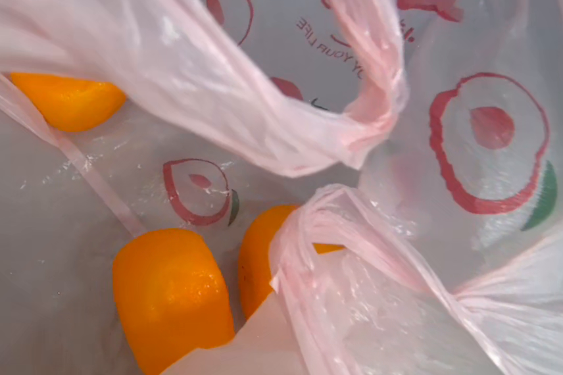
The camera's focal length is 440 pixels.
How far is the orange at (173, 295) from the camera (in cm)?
21.0
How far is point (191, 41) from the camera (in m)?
0.064
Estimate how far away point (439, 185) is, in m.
0.189
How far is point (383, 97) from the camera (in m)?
0.110
